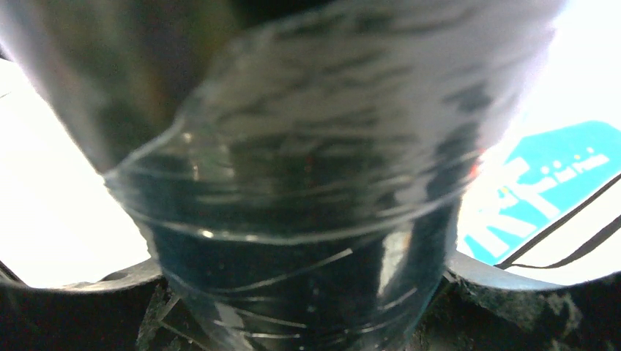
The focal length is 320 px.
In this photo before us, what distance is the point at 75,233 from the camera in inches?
16.80

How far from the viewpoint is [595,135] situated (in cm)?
55.0

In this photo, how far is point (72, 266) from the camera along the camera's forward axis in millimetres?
402

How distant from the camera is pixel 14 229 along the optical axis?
1.395 ft

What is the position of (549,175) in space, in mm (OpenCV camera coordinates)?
(378, -6, 502)

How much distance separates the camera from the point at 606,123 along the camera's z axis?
566 mm

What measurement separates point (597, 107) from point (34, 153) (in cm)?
95.6

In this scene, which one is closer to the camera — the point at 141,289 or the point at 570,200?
the point at 141,289

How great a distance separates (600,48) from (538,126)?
14.4 cm

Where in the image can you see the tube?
(293, 190)

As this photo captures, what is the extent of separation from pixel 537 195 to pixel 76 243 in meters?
0.666

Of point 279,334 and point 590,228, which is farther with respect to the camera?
point 590,228

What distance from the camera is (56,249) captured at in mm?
413

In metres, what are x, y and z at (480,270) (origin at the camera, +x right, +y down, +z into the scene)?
(0.042, 0.023, 0.079)

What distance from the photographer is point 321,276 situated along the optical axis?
0.197ft

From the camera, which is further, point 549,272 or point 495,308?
point 549,272

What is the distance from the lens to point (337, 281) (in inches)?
2.41

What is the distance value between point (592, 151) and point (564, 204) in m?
0.137
